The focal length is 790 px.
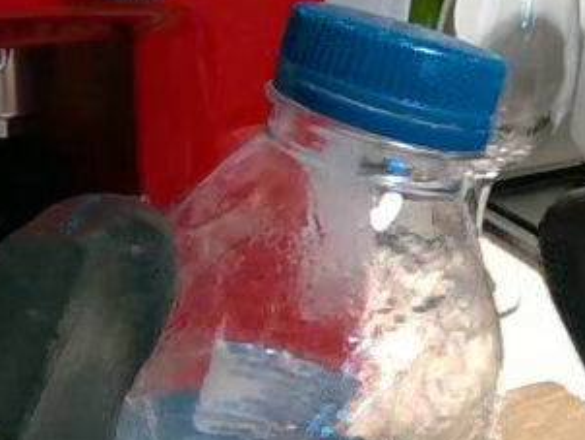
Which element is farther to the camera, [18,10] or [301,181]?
[18,10]

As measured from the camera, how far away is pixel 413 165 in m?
0.110

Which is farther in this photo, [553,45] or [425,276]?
[553,45]

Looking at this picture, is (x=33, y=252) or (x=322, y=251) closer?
(x=33, y=252)

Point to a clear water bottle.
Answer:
[328, 355]

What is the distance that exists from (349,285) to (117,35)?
17.6 cm

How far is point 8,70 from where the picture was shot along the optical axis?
11.28 inches

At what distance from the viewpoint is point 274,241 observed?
114 mm

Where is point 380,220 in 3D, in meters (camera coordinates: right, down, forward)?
(0.013, 0.000, 0.112)

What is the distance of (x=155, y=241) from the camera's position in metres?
0.087

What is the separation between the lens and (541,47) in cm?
42.1

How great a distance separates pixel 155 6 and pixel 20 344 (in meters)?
0.199

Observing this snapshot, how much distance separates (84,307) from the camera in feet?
0.230

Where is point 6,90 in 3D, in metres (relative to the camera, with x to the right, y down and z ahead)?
(-0.105, -0.048, 0.288)

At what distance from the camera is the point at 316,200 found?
112mm

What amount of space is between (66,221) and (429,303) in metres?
0.056

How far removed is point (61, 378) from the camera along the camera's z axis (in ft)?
0.211

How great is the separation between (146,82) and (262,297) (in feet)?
0.559
